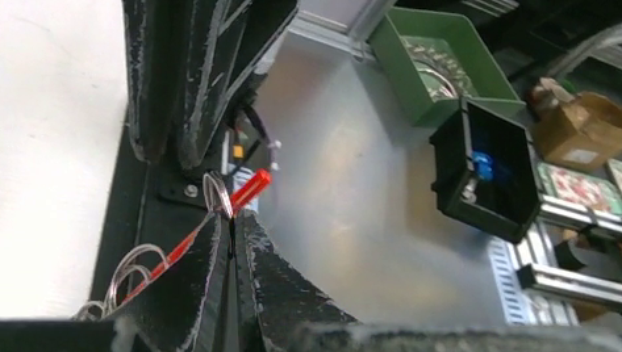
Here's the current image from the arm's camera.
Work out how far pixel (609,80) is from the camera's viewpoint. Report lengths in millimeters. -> 3413
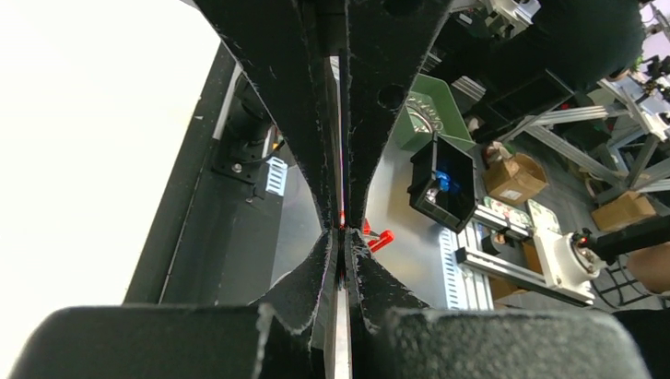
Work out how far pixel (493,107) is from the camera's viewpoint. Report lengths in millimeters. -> 1927
